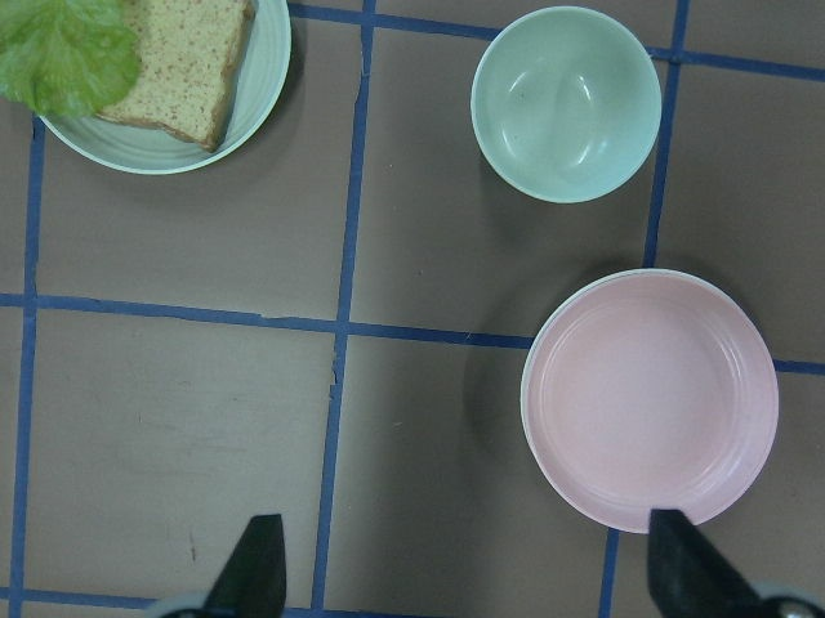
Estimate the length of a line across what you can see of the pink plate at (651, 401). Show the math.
Actual size ≈ 20.5 cm
Edge pixels: (522, 422), (776, 377)
Apparent size = √((776 - 522)² + (422 - 377)²) = 258 px
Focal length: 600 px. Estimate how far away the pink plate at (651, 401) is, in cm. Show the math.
Depth = focal length · actual size / apparent size = 600 · 20.5 / 258 = 47.7 cm
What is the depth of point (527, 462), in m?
0.49
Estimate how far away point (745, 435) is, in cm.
48.3
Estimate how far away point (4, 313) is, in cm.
46.3
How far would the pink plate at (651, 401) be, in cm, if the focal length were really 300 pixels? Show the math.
Depth = focal length · actual size / apparent size = 300 · 20.5 / 258 = 23.8 cm
